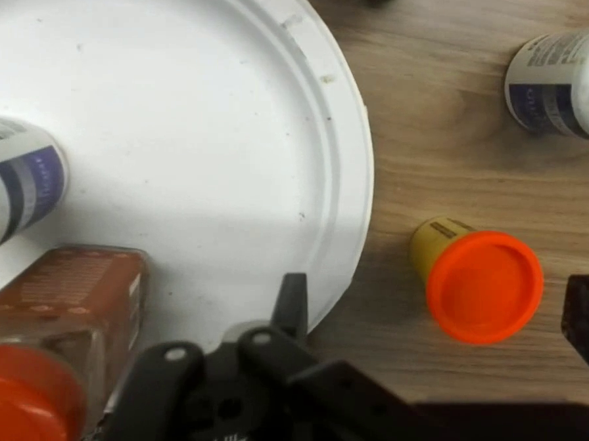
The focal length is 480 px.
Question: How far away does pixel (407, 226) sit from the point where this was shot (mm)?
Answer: 246 millimetres

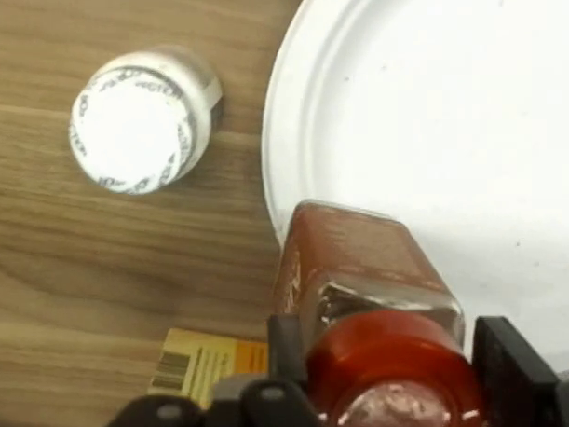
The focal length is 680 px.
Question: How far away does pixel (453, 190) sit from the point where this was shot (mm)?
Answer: 309 millimetres

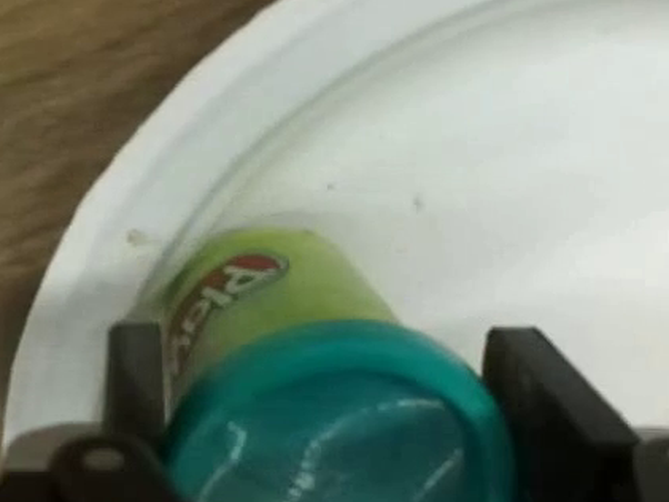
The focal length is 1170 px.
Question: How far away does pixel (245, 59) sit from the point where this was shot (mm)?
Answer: 175 millimetres

